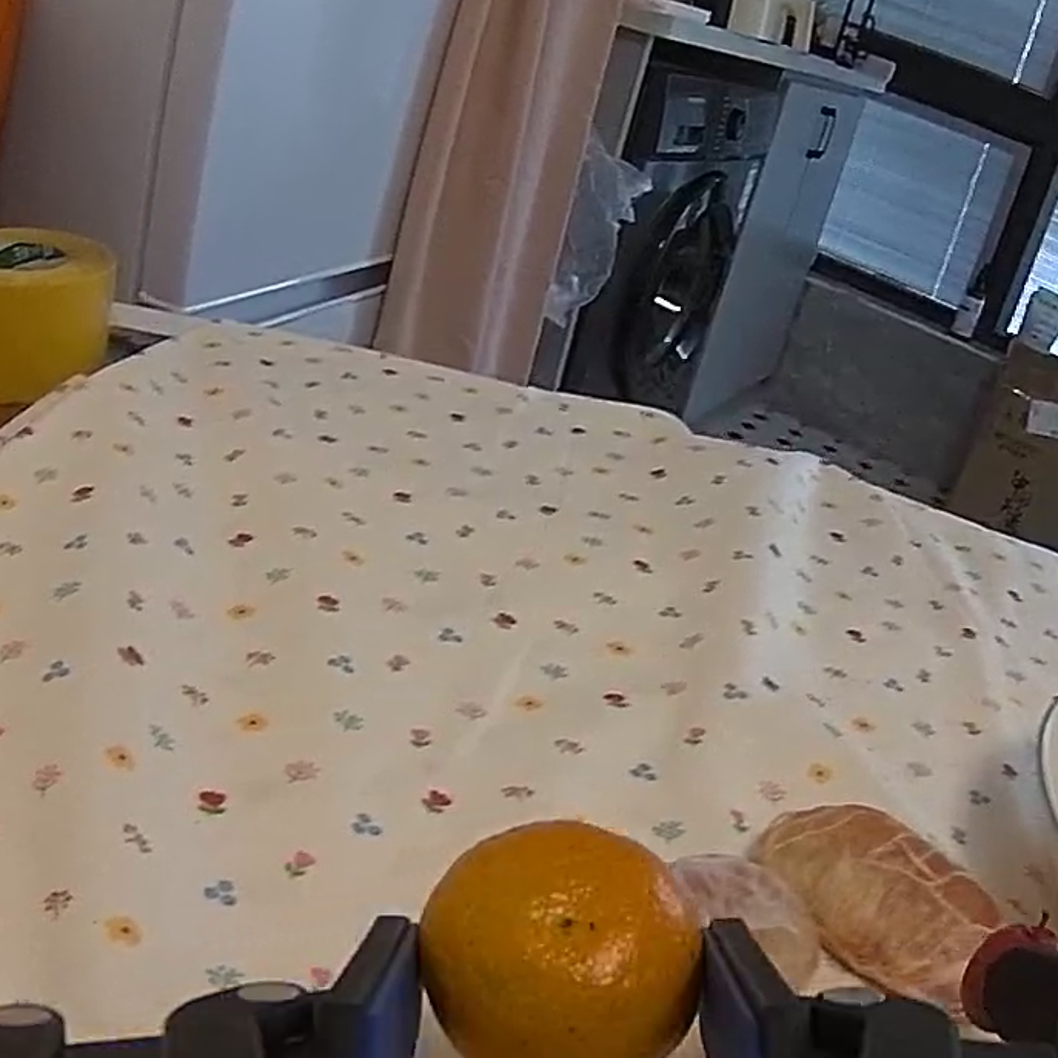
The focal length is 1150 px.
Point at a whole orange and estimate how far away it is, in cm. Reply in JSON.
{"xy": [556, 934], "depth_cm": 13.8}
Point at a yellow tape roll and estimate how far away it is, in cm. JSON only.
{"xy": [17, 301], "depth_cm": 38.2}
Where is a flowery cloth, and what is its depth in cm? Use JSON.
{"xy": [171, 696], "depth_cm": 28.1}
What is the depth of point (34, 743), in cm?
24.7
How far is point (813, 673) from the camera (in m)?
0.379
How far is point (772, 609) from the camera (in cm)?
39.2
